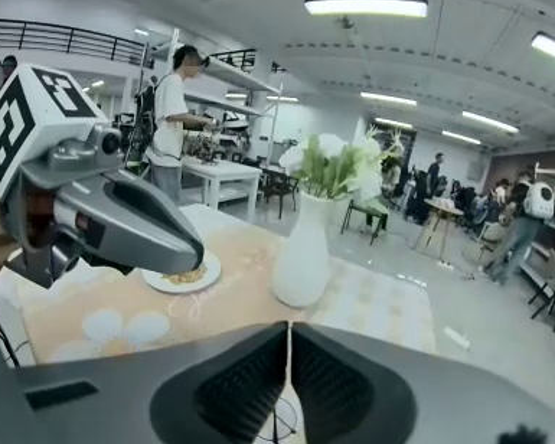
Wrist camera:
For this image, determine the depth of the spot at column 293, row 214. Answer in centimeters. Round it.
About 337 cm.
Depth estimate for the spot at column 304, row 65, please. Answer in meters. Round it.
About 3.80 m.
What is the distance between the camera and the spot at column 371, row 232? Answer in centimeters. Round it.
About 319 cm.
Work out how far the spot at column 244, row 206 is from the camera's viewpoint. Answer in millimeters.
About 3390 mm.
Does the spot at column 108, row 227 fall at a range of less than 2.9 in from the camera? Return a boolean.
False
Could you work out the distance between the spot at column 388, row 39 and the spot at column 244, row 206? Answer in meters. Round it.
About 3.35 m.
